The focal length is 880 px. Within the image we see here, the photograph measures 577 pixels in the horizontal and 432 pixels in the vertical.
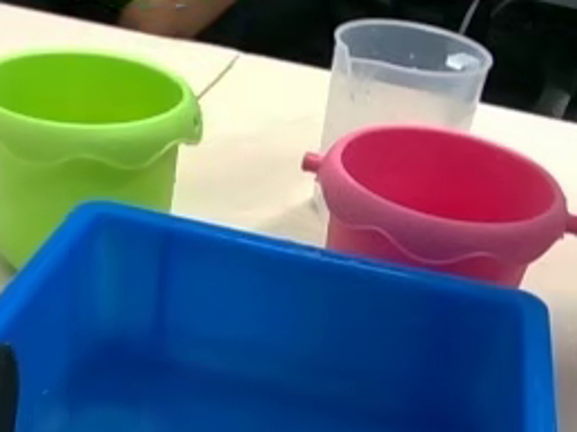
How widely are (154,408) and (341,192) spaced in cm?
12.2

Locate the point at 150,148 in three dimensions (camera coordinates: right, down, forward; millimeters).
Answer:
(-64, -30, 407)

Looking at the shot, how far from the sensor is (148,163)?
0.413 metres

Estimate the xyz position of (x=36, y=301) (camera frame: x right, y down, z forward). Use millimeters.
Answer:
(-93, 32, 318)

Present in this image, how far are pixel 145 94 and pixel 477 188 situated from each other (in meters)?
0.181

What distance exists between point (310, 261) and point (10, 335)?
124 millimetres

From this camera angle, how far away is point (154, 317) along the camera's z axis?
0.386 m

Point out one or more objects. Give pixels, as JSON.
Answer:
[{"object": "clear cup", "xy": [408, 76]}, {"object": "pink bucket", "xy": [435, 199]}]

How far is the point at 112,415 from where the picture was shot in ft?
1.179

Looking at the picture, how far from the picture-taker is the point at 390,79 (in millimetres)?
562

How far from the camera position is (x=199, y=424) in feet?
1.185

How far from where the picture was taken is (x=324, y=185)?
0.393 metres

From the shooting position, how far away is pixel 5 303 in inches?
11.82

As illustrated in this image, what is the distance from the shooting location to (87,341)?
0.379 m

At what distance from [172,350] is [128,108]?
15.8 centimetres
